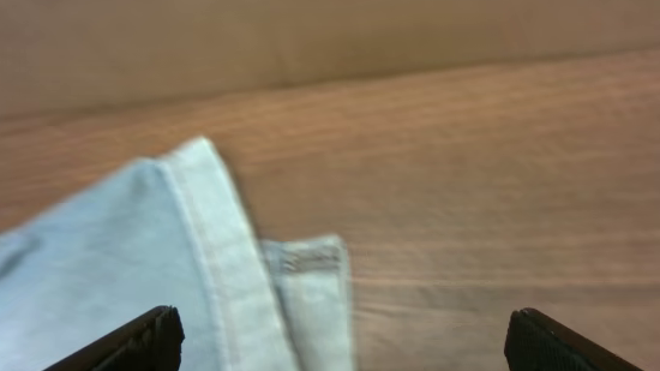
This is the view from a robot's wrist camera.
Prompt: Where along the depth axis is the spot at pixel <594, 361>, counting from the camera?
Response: 2.5 in

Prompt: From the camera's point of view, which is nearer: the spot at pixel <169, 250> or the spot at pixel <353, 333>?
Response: the spot at pixel <353, 333>

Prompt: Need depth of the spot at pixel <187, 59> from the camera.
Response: 11.2 in

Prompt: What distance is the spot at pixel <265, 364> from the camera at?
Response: 8.5 in

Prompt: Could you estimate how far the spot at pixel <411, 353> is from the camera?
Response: 8.1 in

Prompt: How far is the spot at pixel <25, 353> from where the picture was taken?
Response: 9.4 in

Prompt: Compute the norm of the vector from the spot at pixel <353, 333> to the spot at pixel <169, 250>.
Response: 5.1 in

